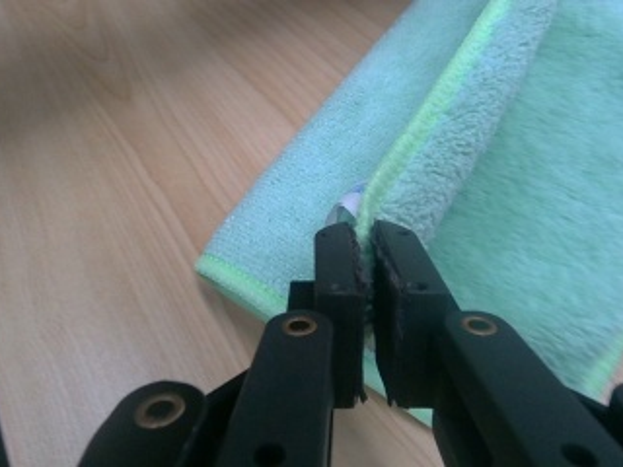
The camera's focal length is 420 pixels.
Input: Which has more distance from the camera: pixel (600, 137) or pixel (499, 446)?
Output: Pixel (600, 137)
Input: Farther one, pixel (213, 107) or pixel (388, 209)?
Output: Pixel (213, 107)
Input: Is the gap between the camera and pixel (8, 306) smaller than 40cm?
Output: Yes
Input: What's the camera's distance to pixel (185, 213)? Use centimetres.
Output: 18cm
Input: Let me know the depth of pixel (88, 220). Use centimetres.
Output: 19cm
Input: Judging from the image, how far is pixel (185, 213) from pixel (8, 306)? Use centimetres.
Output: 8cm
Input: I need the actual distance from pixel (88, 220) to pixel (499, 446), not the on-screen one. Use centimetres.
Output: 19cm
Input: So how far is pixel (600, 137) from pixel (213, 107)? Use centimetres.
Output: 18cm
